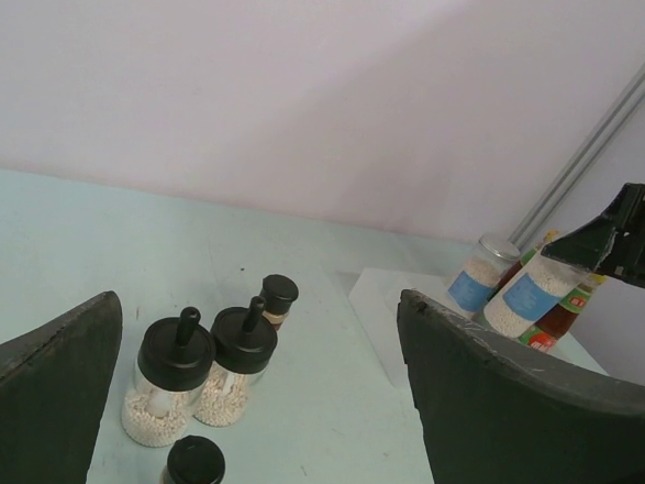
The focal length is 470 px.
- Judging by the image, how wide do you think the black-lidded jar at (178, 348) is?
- About 5.6 centimetres across.
